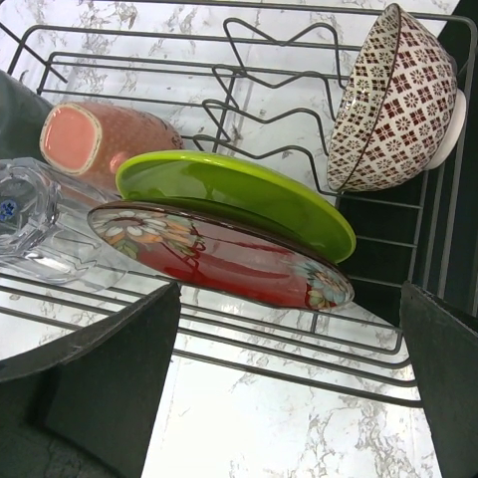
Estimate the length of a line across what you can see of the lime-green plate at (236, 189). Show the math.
Actual span ≈ 12.5 cm
Opposite edges: (125, 162), (354, 232)
Apparent span = √((354 − 125)² + (232 − 162)²) = 239 px
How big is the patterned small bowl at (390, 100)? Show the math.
Actual span ≈ 9.2 cm
Opposite edges: (373, 190), (431, 33)
Apparent span = √((431 − 373)² + (190 − 33)²) = 167 px
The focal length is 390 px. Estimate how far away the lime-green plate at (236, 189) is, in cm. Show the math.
Distance = focal length × actual span ÷ apparent span = 390 × 12.5 ÷ 239 = 20.4 cm
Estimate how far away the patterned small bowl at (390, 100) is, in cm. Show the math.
Distance = focal length × actual span ÷ apparent span = 390 × 9.2 ÷ 167 = 21.5 cm
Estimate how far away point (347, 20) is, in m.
0.361
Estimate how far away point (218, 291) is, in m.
0.283
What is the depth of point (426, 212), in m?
0.302
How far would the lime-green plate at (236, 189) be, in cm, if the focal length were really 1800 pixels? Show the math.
Distance = focal length × actual span ÷ apparent span = 1800 × 12.5 ÷ 239 = 94.1 cm
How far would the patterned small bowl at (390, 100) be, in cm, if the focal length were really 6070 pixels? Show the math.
Distance = focal length × actual span ÷ apparent span = 6070 × 9.2 ÷ 167 = 334.4 cm
